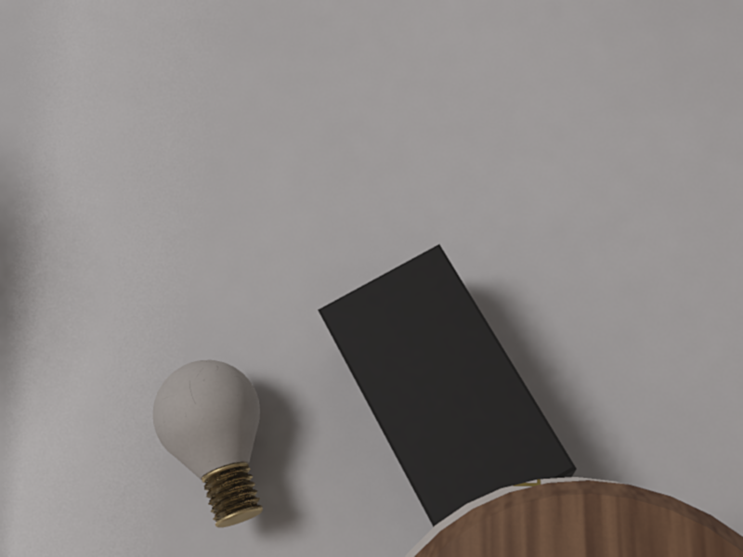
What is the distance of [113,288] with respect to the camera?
251mm

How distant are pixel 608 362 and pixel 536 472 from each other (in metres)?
0.05

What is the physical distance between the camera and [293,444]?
229 mm

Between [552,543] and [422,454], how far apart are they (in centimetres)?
8.3

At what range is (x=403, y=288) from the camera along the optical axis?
0.689 feet

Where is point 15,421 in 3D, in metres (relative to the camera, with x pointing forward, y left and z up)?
(0.241, 0.095, -0.038)

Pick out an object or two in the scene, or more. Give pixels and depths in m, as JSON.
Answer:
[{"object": "bulb", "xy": [213, 433], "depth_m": 0.210}]

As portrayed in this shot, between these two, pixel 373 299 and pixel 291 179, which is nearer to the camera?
pixel 373 299

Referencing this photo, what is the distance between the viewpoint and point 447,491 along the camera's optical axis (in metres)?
0.19

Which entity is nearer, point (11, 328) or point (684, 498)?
point (684, 498)

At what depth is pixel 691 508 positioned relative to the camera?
0.12 meters

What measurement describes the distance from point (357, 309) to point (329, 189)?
2.13 inches

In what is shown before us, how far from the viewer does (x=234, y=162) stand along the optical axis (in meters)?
0.26

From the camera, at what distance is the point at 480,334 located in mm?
204

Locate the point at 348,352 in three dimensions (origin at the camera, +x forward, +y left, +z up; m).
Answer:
(0.206, 0.005, -0.017)

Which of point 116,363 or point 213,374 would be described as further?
point 116,363

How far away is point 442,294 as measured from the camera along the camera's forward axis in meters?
0.21

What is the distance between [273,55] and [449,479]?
0.464ft
